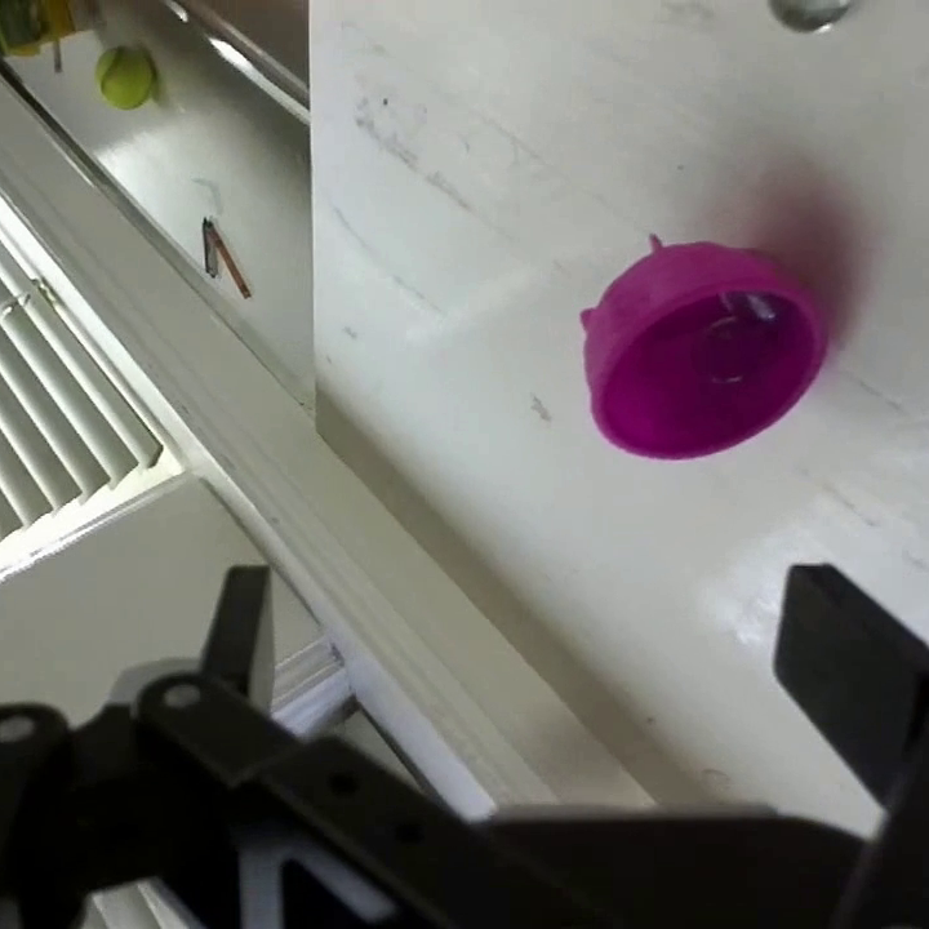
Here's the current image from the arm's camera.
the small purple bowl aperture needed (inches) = 2.3
